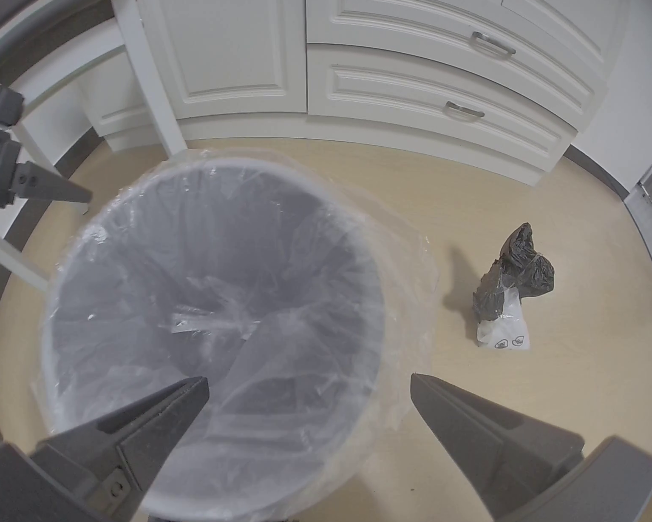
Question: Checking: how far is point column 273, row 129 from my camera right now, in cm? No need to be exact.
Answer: roughly 57 centimetres

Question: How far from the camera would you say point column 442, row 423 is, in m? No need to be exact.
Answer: roughly 0.07 metres

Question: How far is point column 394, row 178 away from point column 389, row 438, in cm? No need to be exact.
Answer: roughly 54 centimetres

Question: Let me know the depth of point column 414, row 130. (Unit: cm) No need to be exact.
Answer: roughly 54 centimetres

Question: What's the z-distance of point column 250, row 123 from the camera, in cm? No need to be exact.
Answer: roughly 55 centimetres

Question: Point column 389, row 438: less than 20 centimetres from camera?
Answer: no

